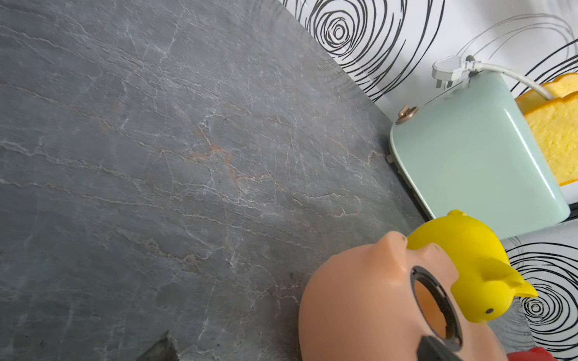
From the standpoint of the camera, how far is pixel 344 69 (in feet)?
1.618

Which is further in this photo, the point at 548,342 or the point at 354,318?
the point at 548,342

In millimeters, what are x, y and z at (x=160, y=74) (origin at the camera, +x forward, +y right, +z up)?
(200, -95, 73)

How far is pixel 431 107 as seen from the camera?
378 millimetres

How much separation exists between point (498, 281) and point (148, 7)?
38.0 cm

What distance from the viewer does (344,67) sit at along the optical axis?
0.492 metres

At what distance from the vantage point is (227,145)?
0.215 metres

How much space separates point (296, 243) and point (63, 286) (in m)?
0.150

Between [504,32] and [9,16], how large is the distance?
59.2 centimetres

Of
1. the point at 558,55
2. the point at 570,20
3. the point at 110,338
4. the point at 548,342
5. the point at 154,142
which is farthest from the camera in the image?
the point at 548,342

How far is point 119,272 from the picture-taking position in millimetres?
133

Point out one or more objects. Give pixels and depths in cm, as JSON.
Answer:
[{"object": "yellow piggy bank", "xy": [465, 256], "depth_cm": 25.8}]

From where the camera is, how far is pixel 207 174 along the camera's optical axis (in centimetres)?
19.1

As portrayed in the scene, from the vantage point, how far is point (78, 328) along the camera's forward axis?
0.376 ft

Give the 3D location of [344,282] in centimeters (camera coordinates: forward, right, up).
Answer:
(14.4, 3.2, -5.5)

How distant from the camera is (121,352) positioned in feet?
0.394

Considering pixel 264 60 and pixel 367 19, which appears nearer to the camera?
pixel 264 60

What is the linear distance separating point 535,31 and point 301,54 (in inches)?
15.24
